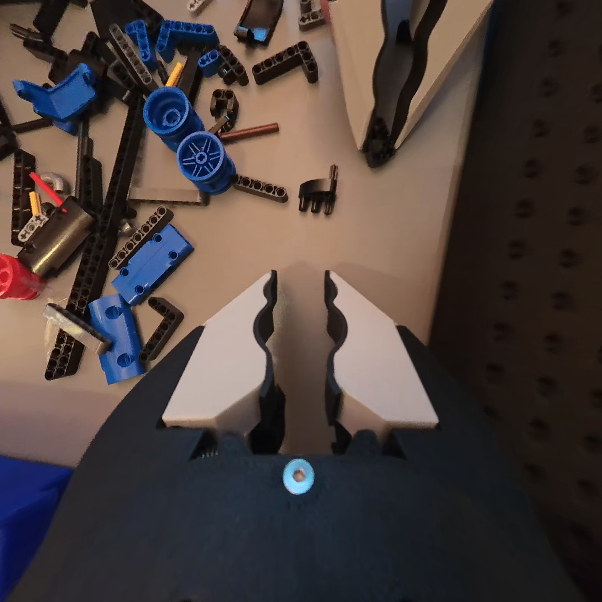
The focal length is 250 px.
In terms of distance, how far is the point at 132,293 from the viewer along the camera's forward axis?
0.548 feet

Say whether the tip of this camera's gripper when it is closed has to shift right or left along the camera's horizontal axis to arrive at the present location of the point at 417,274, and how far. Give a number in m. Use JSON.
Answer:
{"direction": "right", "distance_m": 0.071}

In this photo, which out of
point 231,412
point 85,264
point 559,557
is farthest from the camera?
point 85,264

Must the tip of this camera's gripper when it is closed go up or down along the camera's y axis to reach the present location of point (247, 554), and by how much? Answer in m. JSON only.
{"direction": "down", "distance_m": 0.056}

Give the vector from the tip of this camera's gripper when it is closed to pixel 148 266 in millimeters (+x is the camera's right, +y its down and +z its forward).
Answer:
(-101, -8, 15)

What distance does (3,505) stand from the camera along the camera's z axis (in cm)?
13.1

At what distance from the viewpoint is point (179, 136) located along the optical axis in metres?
0.162

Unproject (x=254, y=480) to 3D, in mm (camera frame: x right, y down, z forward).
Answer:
(-9, 34, 48)

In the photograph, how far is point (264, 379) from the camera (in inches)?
2.88

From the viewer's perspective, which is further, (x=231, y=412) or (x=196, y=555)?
(x=231, y=412)

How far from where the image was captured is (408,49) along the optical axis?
0.162 metres

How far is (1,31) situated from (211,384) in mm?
344

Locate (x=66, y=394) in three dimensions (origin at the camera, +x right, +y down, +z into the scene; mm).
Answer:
(-164, 65, 177)

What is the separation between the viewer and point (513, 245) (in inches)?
5.15

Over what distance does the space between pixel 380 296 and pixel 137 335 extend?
164 mm

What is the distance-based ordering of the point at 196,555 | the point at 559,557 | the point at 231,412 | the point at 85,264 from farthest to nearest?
the point at 85,264
the point at 559,557
the point at 231,412
the point at 196,555

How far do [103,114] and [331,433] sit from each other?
10.81 inches

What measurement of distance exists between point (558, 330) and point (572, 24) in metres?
0.160

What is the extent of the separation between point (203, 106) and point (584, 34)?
22.1 centimetres

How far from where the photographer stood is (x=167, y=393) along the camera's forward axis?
6.9 centimetres

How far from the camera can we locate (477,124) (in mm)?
146

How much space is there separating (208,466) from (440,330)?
0.134m

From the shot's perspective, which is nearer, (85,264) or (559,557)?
(559,557)

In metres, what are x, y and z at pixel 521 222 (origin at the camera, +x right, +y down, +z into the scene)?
(0.114, -0.041, 0.131)

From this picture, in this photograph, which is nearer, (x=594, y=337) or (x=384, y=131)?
(x=594, y=337)

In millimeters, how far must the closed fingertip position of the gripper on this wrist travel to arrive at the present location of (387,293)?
54

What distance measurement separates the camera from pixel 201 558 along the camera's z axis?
0.040m
